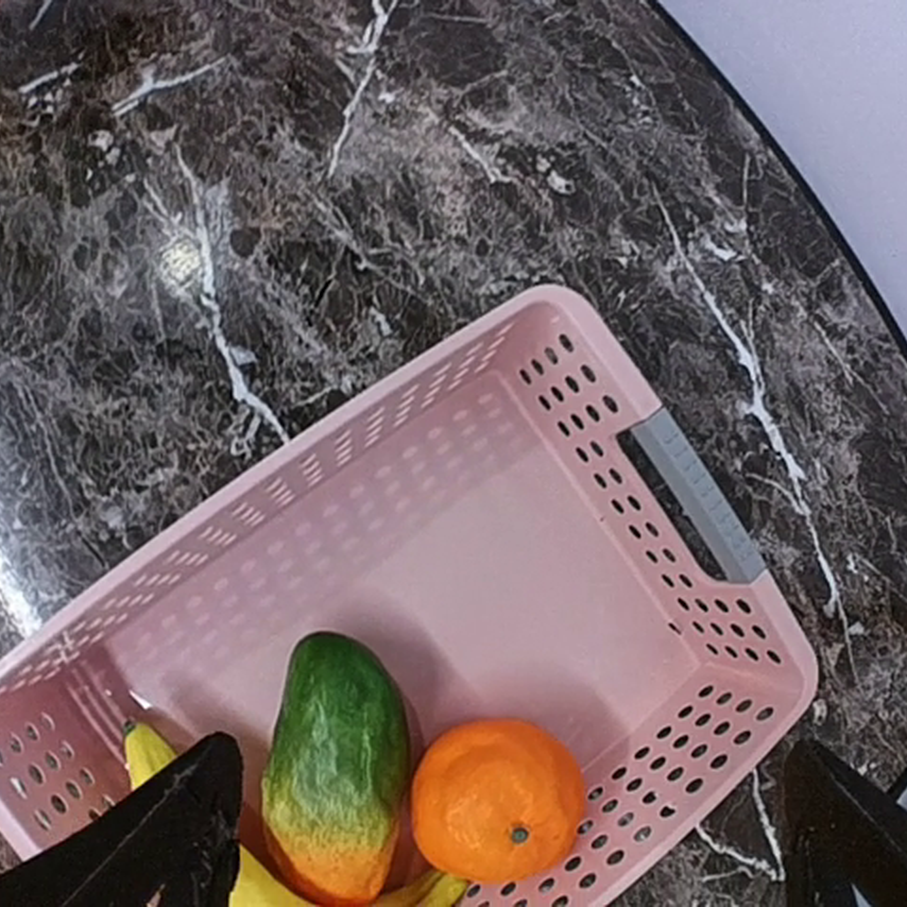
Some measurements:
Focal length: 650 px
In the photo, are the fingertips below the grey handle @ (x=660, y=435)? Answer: yes
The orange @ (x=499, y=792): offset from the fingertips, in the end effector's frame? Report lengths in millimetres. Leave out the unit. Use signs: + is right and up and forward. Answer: [-4, -124, 83]
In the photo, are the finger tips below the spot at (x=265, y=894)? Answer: no
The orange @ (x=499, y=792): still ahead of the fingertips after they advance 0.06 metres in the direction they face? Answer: yes
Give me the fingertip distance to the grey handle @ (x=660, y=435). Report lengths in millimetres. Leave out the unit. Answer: 168
